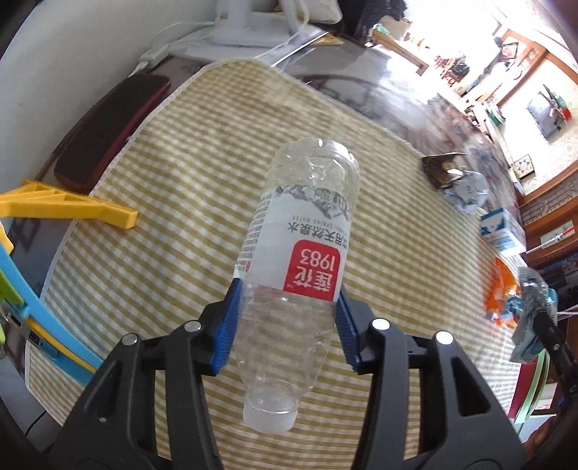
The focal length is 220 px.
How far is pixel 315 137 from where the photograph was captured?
0.717 feet

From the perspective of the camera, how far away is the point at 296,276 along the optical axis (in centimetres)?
9.5

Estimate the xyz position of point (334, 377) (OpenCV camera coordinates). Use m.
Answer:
(0.036, 0.116, 0.141)

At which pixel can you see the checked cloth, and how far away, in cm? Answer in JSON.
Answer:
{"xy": [188, 188], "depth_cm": 16.7}

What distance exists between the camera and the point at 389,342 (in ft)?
0.209

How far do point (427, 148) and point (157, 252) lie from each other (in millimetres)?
368

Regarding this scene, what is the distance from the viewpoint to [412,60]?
1242 mm

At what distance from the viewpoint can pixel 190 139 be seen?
7.22 inches

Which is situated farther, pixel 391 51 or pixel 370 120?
pixel 391 51

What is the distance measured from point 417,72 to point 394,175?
1.878 metres

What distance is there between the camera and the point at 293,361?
9.1 cm

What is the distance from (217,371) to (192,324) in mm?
21

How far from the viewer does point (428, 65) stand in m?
1.179

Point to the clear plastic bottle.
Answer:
(300, 253)

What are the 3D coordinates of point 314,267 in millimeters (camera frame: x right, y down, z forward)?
(12, 18, 97)

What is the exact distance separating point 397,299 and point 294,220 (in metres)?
0.139

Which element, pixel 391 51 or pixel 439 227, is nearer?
pixel 439 227

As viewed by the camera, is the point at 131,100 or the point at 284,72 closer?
the point at 131,100

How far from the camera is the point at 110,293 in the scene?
124 mm
